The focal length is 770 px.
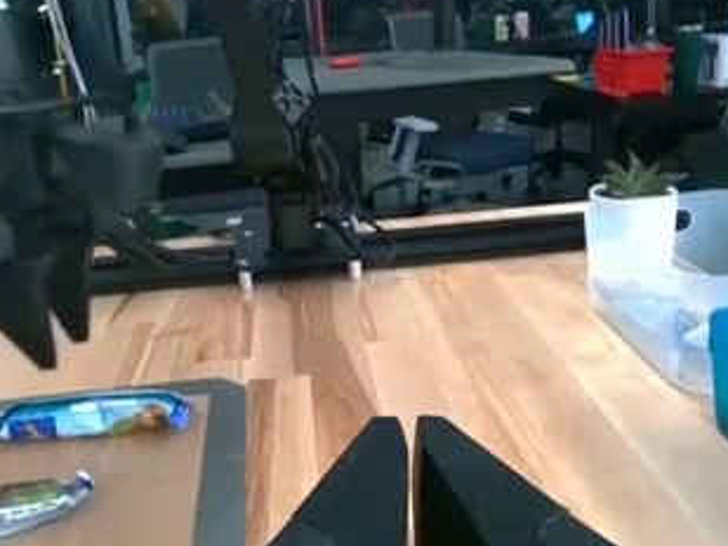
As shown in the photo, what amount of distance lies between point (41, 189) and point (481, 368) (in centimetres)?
31.3

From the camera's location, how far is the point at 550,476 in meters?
0.41

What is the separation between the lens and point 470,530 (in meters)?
0.07

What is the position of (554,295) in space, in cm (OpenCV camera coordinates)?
(16.6, 2.0, 67.7)

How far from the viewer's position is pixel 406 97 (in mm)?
1157

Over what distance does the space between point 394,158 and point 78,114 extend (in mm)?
3027

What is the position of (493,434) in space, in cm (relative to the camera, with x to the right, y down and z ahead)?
(7.7, 9.7, 45.8)

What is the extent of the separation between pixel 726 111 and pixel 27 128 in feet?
8.65

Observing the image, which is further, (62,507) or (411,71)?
(411,71)

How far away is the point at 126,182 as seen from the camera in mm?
397

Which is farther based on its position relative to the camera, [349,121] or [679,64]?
[679,64]

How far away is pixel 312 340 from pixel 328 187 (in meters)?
0.21

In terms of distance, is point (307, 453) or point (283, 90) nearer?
point (307, 453)

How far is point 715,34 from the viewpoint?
243.4cm

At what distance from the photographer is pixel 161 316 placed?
2.264 feet

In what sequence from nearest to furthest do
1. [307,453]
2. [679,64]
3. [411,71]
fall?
[307,453]
[411,71]
[679,64]

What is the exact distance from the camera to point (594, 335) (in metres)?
0.59

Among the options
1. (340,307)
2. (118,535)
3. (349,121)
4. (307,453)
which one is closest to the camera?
(118,535)

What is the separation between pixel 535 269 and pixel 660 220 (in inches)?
4.90

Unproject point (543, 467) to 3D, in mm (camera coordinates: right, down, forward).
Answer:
(98, 107, 420)

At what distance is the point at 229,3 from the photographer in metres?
0.63

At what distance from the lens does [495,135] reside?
3404 mm

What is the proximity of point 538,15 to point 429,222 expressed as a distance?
2.96 meters
